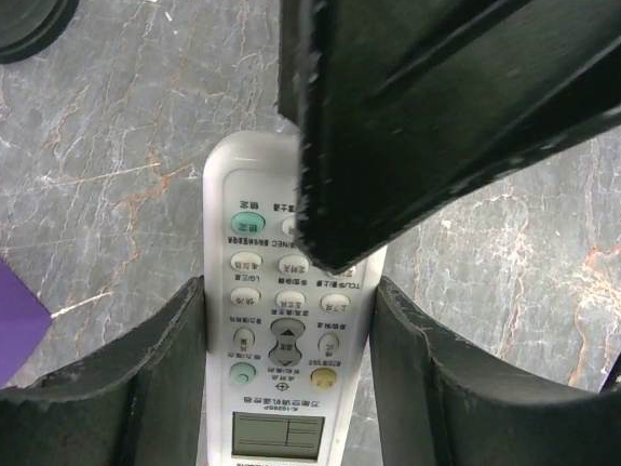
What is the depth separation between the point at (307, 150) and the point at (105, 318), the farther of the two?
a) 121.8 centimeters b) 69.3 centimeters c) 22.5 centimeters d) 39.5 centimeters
c
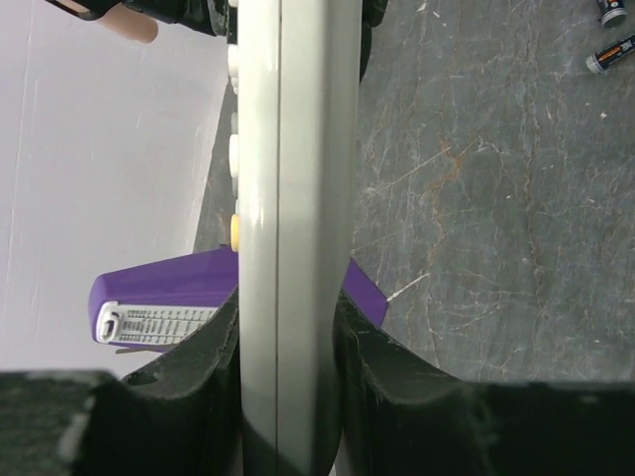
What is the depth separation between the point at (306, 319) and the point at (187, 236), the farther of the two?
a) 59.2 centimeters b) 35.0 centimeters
a
